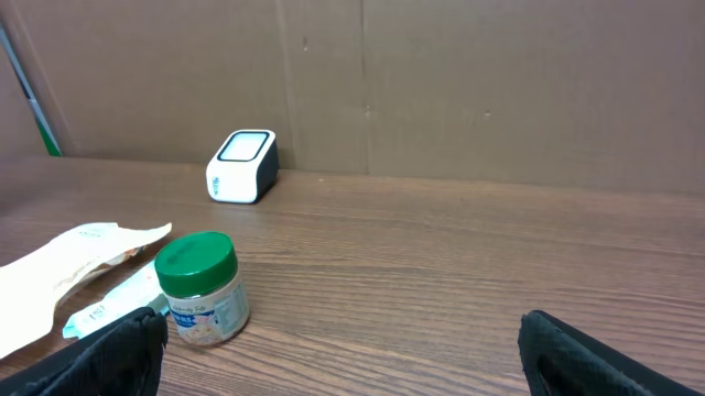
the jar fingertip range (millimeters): 229
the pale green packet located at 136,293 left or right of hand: left
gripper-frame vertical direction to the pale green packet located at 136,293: down
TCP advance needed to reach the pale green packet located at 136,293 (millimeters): 210
